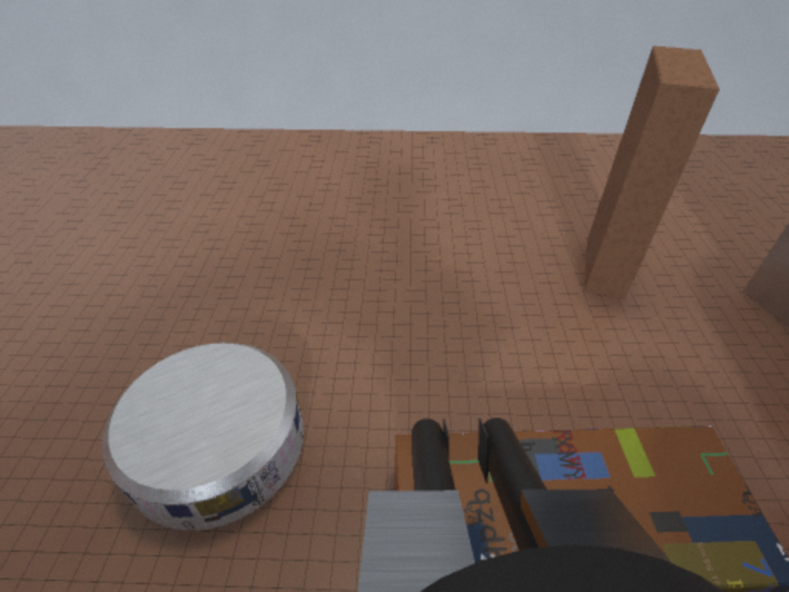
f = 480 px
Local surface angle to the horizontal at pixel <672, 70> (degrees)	0 degrees
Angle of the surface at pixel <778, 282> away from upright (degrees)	0 degrees
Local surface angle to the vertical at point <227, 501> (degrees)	0 degrees
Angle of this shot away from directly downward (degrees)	47 degrees
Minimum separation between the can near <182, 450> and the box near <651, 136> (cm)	20.3 centimetres
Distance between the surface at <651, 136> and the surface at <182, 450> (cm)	27.1 centimetres
